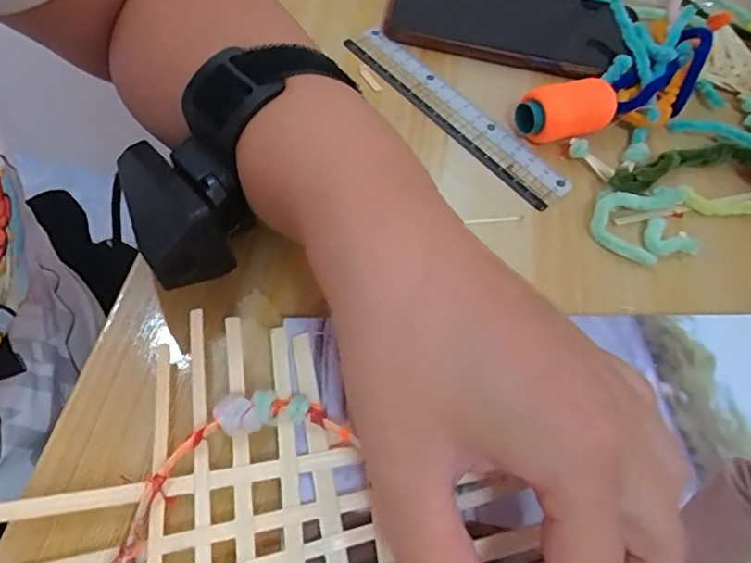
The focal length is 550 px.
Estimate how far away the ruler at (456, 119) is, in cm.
32.0
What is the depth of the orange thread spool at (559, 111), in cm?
30.7
